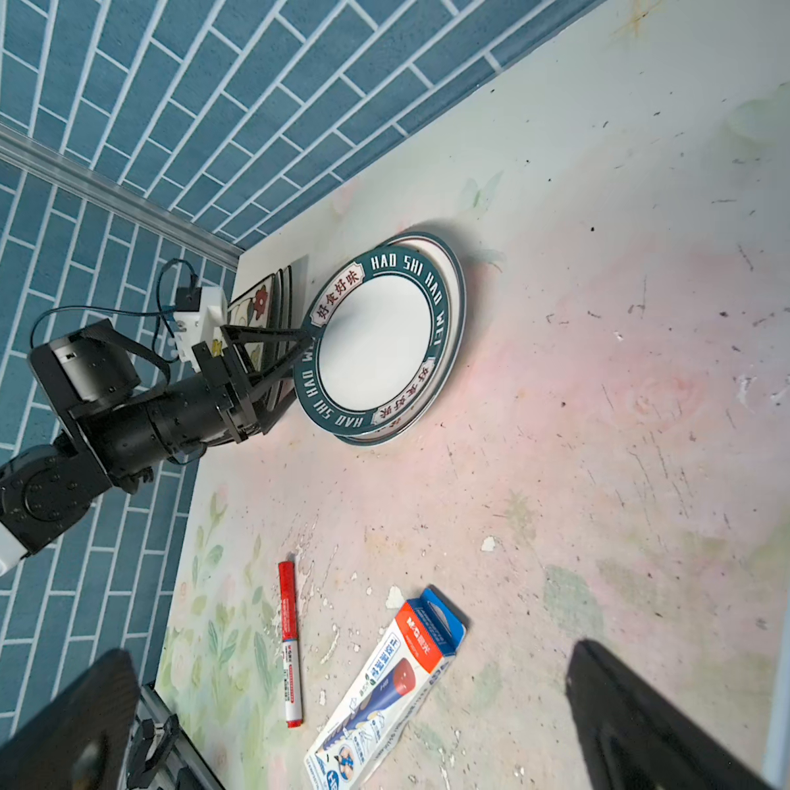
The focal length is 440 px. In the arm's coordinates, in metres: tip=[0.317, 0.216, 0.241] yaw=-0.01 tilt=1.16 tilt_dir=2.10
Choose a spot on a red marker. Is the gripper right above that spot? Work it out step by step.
Red marker: pixel (284, 566)
Where the gripper would land: (679, 647)
Gap right in the image ≈ -0.349 m
Gap up in the image ≈ 0.073 m
Image right, in the arm's axes = (cos(yaw), sin(yaw)) = (cos(-0.01), sin(-0.01)) = (1.000, -0.010)
Image up, in the arm's axes = (-sin(yaw), cos(yaw)) = (0.010, 1.000)
Move = gap right * image right + gap up * image up = -0.349 * (1.000, -0.010) + 0.073 * (0.010, 1.000) = (-0.348, 0.076) m
Goal = tip + move = (0.317, 0.216) + (-0.348, 0.076) = (-0.031, 0.292) m
Distance to move = sqrt((-0.348)^2 + 0.076^2) = 0.356 m
Lined up (within 0.02 m)? 0.356 >= 0.02, so no
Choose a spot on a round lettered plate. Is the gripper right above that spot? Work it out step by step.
Round lettered plate: pixel (384, 319)
Where the gripper would land: (679, 647)
Gap right in the image ≈ -0.174 m
Gap up in the image ≈ 0.280 m
Image right, in the arm's axes = (cos(yaw), sin(yaw)) = (cos(-0.01), sin(-0.01)) = (1.000, -0.010)
Image up, in the arm's axes = (-sin(yaw), cos(yaw)) = (0.010, 1.000)
Move = gap right * image right + gap up * image up = -0.174 * (1.000, -0.010) + 0.280 * (0.010, 1.000) = (-0.171, 0.282) m
Goal = tip + move = (0.317, 0.216) + (-0.171, 0.282) = (0.146, 0.498) m
Distance to move = sqrt((-0.171)^2 + 0.282^2) = 0.330 m
Lined up (within 0.02 m)? 0.330 >= 0.02, so no
